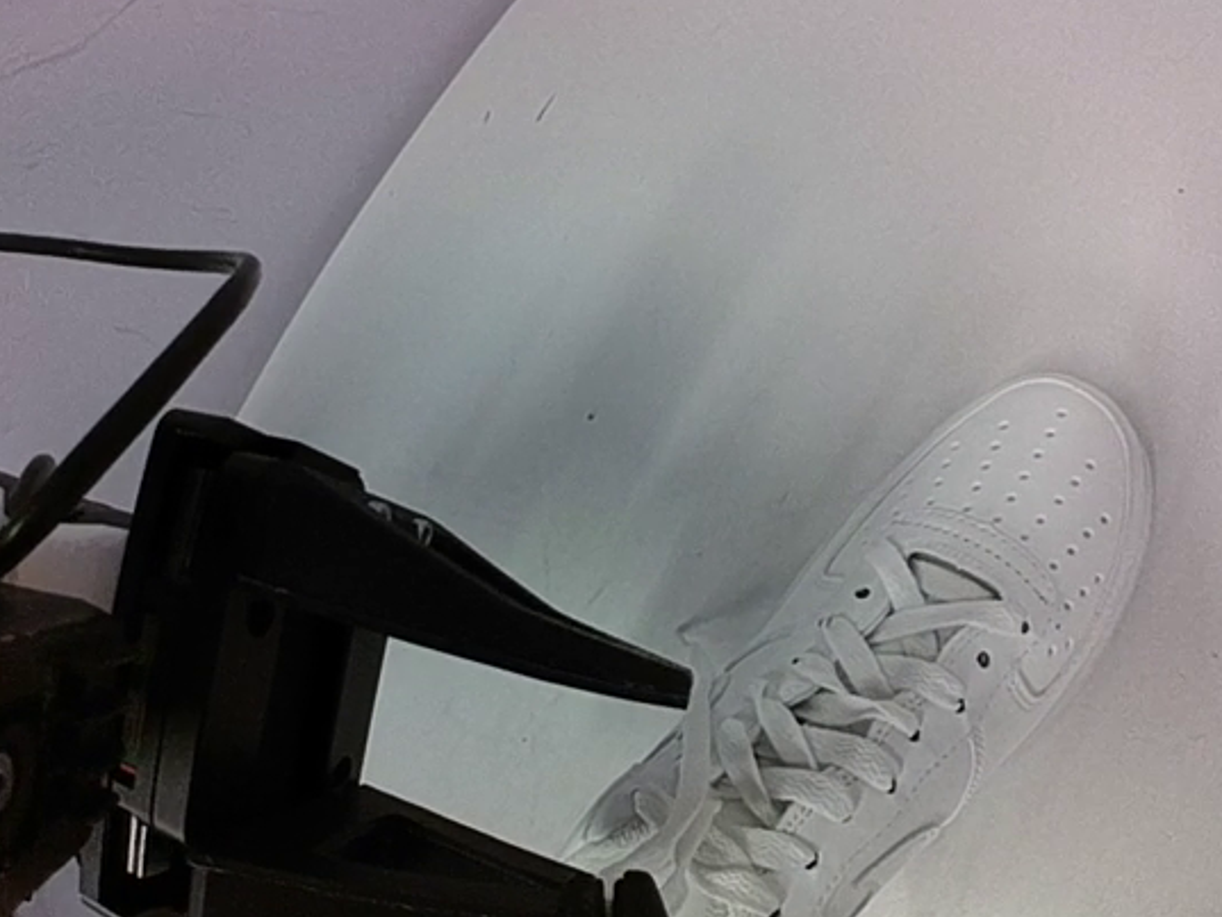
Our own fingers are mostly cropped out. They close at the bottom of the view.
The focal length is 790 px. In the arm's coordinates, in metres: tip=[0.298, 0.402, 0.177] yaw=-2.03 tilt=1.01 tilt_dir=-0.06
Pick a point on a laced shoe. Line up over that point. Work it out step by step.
Laced shoe: at (972, 597)
Going straight down, the gripper lands at: (812, 869)
Offset right in the image ≈ 0.039 m
Offset up in the image ≈ 0.063 m
Image right, in the arm's axes = (cos(yaw), sin(yaw)) = (cos(-2.03), sin(-2.03)) = (-0.443, -0.896)
Image up, in the arm's axes = (-sin(yaw), cos(yaw)) = (0.896, -0.443)
Move = offset right × image right + offset up × image up = 0.039 × (-0.443, -0.896) + 0.063 × (0.896, -0.443) = (0.039, -0.063) m
Goal = tip + move = (0.298, 0.402) + (0.039, -0.063) = (0.337, 0.339) m
Length of the move = √(0.039² + (-0.063)²) = 0.074 m
Lined up already (within 0.02 m)? 0.074 ≥ 0.02, so no
